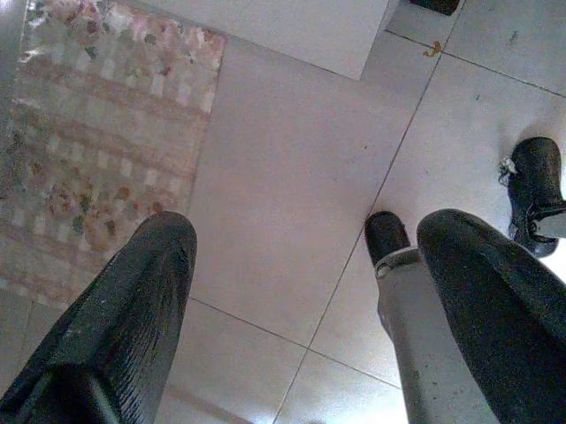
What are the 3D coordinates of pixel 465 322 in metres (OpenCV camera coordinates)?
(0.042, 0.026, 0.084)

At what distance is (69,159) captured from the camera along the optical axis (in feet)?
2.29

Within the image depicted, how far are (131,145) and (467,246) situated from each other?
689 millimetres

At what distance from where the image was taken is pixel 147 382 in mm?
69

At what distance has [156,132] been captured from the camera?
2.164 ft

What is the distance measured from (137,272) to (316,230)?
586mm

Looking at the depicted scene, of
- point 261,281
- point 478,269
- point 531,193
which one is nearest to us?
point 478,269

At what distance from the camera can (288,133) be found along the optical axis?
62.4 centimetres

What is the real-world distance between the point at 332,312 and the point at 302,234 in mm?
159

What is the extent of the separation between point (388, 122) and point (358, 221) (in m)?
0.17

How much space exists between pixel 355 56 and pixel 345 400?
0.62 m

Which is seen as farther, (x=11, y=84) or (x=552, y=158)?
(x=11, y=84)

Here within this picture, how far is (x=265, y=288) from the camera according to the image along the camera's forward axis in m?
0.68

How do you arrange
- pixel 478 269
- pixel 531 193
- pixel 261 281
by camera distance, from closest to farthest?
pixel 478 269 → pixel 531 193 → pixel 261 281

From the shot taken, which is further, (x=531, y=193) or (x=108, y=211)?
(x=108, y=211)

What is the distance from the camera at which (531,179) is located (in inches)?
22.10

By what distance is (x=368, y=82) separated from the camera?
59.2 centimetres

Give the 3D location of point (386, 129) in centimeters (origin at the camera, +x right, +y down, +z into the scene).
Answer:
(16.5, -13.6, 60.1)

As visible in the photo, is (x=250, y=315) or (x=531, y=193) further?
(x=250, y=315)

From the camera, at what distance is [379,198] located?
0.62 metres

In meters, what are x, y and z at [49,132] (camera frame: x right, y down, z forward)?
(-0.460, -0.153, 0.696)

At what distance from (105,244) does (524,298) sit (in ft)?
2.51

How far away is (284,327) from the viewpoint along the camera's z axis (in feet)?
2.27
